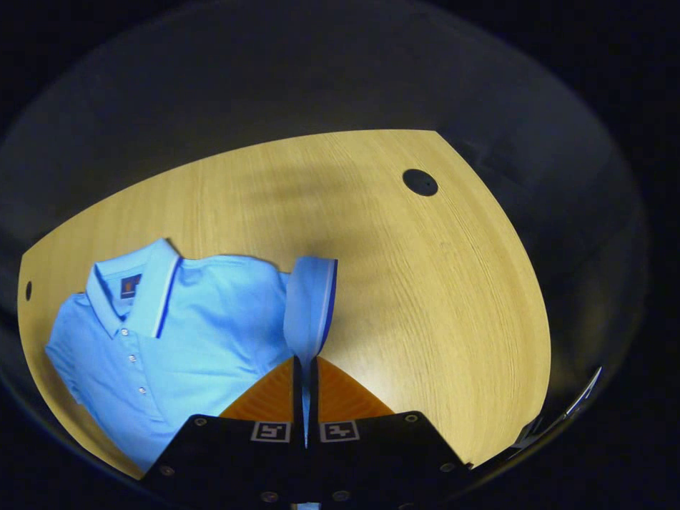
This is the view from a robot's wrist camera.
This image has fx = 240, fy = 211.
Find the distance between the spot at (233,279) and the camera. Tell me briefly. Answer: Maybe 0.216 m.
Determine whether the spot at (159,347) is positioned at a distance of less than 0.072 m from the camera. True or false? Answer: False.
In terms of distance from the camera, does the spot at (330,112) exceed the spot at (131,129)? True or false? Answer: True.
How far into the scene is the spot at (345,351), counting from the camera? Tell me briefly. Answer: Depth: 0.199 m.
